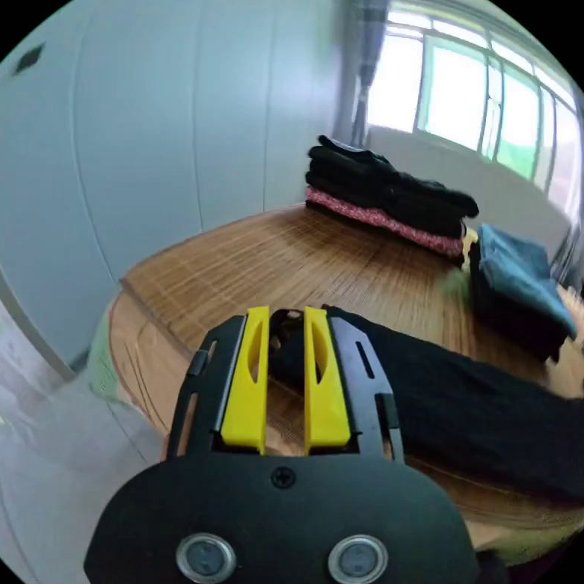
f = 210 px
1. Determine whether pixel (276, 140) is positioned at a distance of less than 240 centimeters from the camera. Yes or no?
Yes.
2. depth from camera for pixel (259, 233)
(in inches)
21.9 inches.
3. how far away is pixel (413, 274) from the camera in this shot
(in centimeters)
51.8 centimeters.
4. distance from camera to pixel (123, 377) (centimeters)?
33.2 centimeters.
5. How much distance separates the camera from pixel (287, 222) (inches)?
25.6 inches.
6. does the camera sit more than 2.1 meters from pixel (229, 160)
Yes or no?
No.
